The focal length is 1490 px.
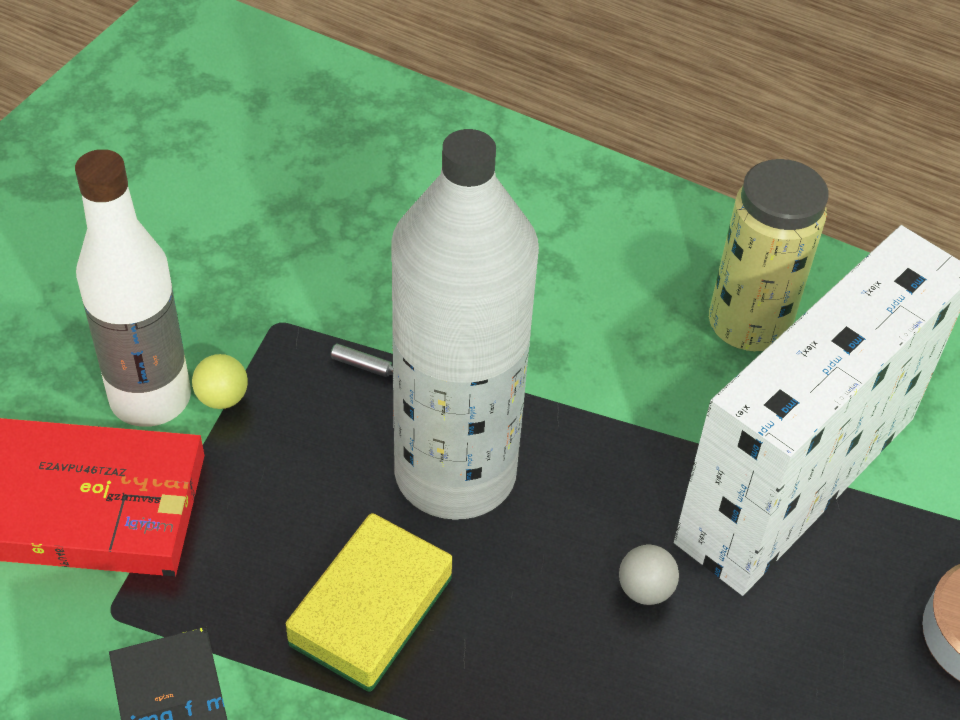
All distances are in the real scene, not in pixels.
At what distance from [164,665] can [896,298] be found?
51.2 cm

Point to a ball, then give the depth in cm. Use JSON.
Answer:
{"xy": [219, 381], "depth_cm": 106.8}

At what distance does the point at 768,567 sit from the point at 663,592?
8.7 centimetres

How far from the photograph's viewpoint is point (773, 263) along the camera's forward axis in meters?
1.067

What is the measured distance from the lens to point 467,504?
1.031 m

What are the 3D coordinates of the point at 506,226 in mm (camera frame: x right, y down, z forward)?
(15, -77, 858)

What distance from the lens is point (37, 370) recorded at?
1.114 m

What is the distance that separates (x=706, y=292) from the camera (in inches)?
46.76

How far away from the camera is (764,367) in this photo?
0.928 metres

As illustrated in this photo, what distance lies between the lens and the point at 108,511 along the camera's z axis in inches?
39.63

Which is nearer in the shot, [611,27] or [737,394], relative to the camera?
[737,394]

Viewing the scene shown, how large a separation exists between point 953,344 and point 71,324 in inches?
26.83

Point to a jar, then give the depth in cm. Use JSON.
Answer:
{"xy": [768, 253], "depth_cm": 106.1}

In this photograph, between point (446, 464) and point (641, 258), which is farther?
point (641, 258)

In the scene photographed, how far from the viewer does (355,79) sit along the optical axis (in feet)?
4.372

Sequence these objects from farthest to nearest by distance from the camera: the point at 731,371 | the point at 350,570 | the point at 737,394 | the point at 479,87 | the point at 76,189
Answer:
1. the point at 479,87
2. the point at 76,189
3. the point at 731,371
4. the point at 350,570
5. the point at 737,394

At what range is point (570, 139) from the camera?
1294mm

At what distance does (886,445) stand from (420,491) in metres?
0.346

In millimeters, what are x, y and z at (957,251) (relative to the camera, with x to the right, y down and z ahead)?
(789, -179, 2470)
